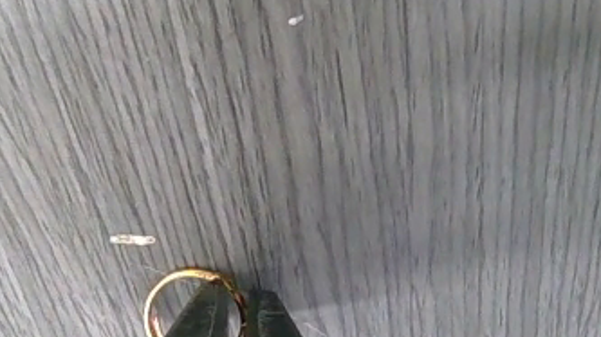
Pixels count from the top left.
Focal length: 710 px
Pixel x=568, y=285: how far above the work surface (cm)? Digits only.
0.0
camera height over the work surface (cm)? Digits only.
10.8
